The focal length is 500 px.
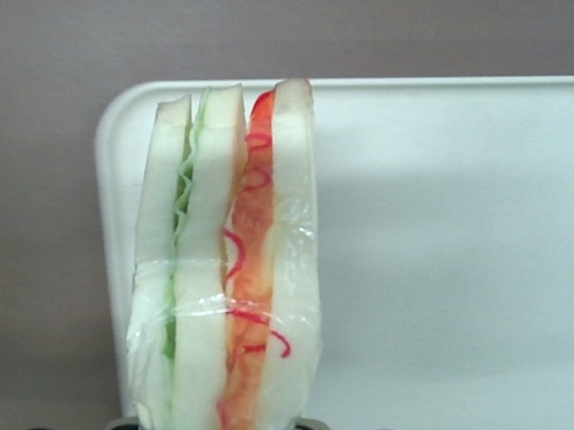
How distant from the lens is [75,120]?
0.255 metres

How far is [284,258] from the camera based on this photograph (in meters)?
0.125

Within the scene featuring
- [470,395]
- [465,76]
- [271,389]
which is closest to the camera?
[271,389]

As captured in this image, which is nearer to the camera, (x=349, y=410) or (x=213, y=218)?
(x=213, y=218)

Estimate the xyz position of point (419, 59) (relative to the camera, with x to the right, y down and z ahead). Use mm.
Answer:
(69, -81, 266)

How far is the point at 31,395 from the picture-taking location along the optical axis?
28.2cm

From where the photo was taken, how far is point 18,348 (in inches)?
10.84

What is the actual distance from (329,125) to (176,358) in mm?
181

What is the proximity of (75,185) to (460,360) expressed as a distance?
246mm

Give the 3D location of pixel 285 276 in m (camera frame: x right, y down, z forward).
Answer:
(0.000, 0.015, 0.122)

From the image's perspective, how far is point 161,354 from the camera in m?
0.112

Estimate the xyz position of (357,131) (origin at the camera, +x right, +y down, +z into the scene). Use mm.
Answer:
(37, -44, 269)

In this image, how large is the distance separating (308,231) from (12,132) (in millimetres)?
197

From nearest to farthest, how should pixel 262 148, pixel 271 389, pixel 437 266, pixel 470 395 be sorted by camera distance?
pixel 271 389 → pixel 262 148 → pixel 437 266 → pixel 470 395

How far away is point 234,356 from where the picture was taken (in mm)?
111

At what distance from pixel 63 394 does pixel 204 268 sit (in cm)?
21.9

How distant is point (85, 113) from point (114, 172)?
3.4cm

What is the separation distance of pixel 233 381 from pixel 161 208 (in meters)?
0.050

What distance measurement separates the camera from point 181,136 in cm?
14.8

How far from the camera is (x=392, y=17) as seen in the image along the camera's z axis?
26.0 cm

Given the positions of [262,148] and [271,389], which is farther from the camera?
[262,148]

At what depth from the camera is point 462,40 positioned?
0.266 meters

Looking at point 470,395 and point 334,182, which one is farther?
point 470,395
